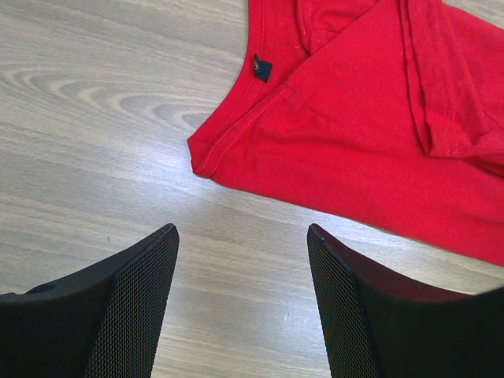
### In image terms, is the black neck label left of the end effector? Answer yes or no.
No.

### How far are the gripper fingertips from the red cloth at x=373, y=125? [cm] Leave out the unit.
16.9

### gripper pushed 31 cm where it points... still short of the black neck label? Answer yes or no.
No.

